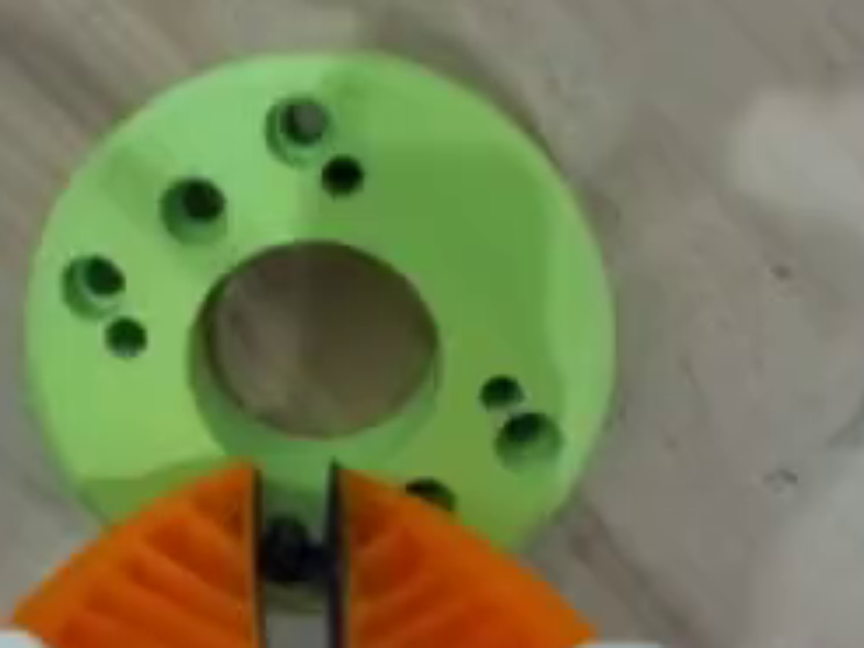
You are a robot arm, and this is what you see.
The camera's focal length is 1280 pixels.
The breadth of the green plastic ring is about 3.3 in.
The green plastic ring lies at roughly 7.1 in from the camera.
